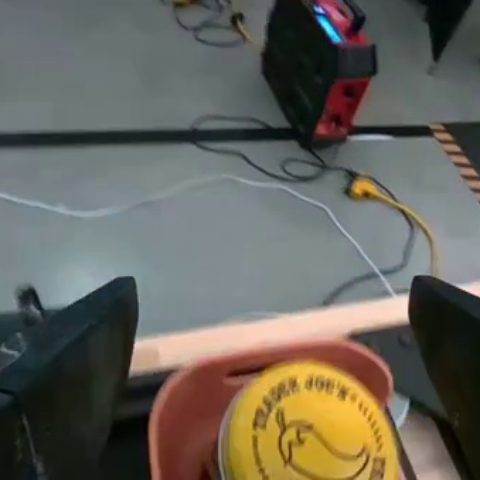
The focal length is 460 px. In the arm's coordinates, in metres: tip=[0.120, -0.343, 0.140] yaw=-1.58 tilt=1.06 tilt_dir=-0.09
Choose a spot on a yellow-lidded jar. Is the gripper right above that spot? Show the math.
Yellow-lidded jar: at (307, 416)
Spot straight below the gripper: (257, 363)
Error right in the picture ≈ 0.014 m
Error up in the picture ≈ -0.015 m
Picture right, in the arm's axes = (cos(yaw), sin(yaw)) = (cos(-1.58), sin(-1.58)) = (-0.009, -1.000)
Picture up, in the arm's axes = (-sin(yaw), cos(yaw)) = (1.000, -0.009)
Move = error right × picture right + error up × picture up = 0.014 × (-0.009, -1.000) + (-0.015) × (1.000, -0.009) = (-0.015, -0.014) m
Goal = tip + move = (0.120, -0.343) + (-0.015, -0.014) = (0.105, -0.357) m
Distance to move = √((-0.015)² + (-0.014)²) = 0.021 m
Lined up (within 0.02 m)? 0.021 ≥ 0.02, so no
